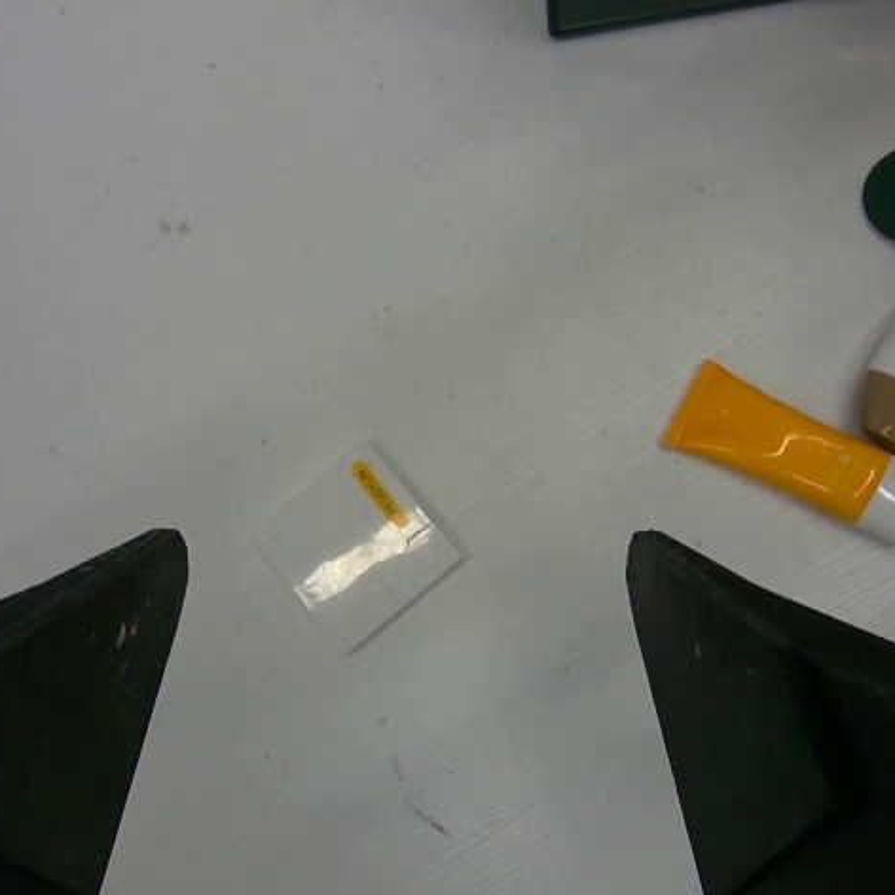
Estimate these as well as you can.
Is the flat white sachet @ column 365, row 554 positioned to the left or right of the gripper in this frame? left
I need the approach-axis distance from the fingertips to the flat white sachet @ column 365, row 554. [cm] 11.2 cm from the fingertips.
